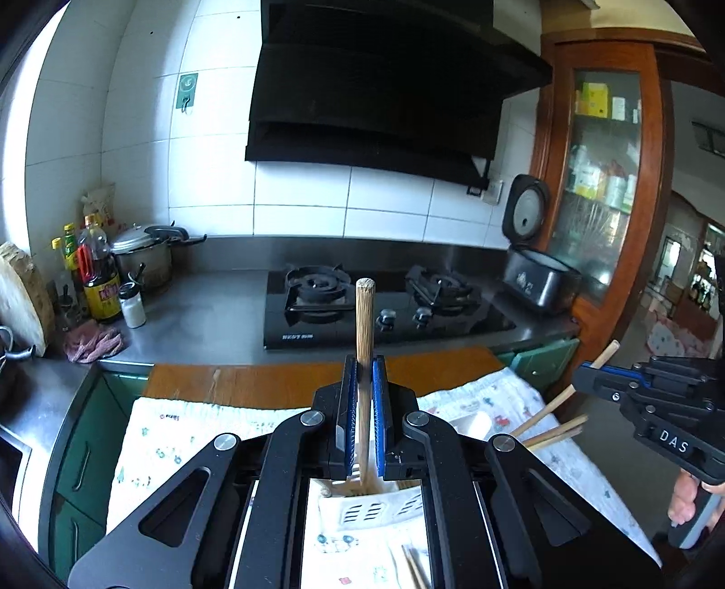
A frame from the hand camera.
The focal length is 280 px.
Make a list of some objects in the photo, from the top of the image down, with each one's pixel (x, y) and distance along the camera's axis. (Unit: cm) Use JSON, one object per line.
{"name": "black gas stove", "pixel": [307, 307], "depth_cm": 74.3}
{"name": "glass seasoning jar", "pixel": [132, 310], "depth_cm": 52.7}
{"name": "white plastic basket", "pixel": [390, 506], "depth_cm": 22.2}

